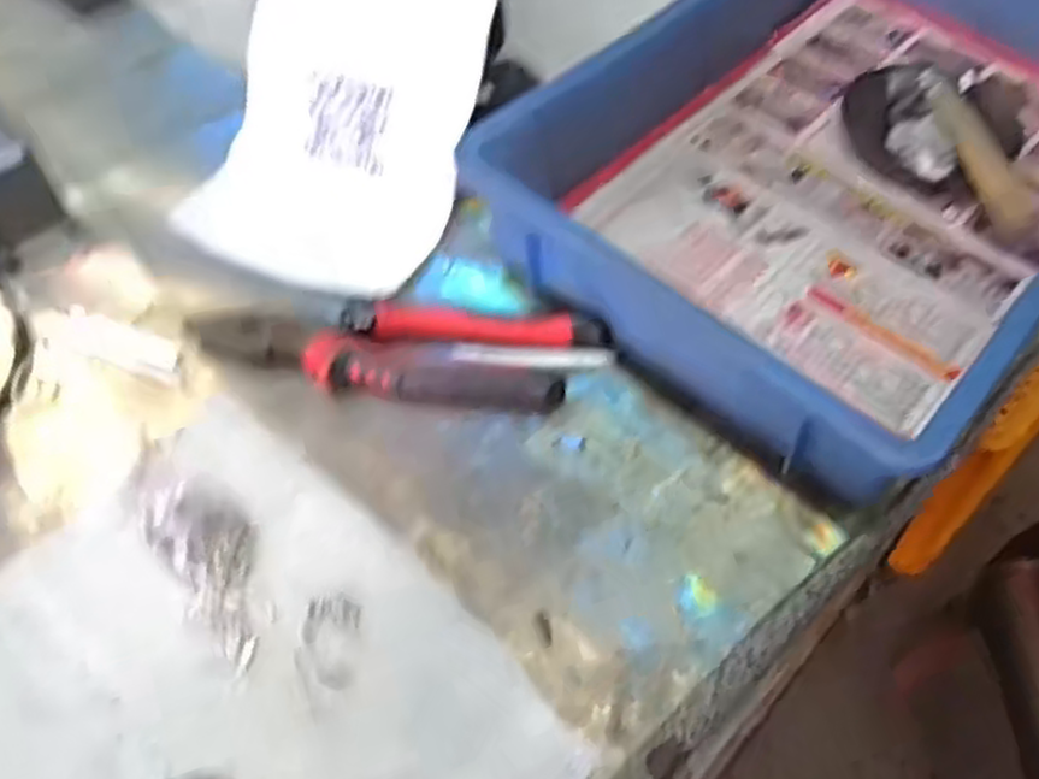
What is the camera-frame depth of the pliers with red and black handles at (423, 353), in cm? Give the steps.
Edge pixels: (189, 331), (608, 361)
True span across the view: about 22.4 cm
Span in pixels = sqrt((608 - 189)^2 + (361 - 331)^2) = 420 px
Focal length: about 950 px
Distance = focal length * true span / span in pixels = 950 * 22.4 / 420 = 50.7 cm
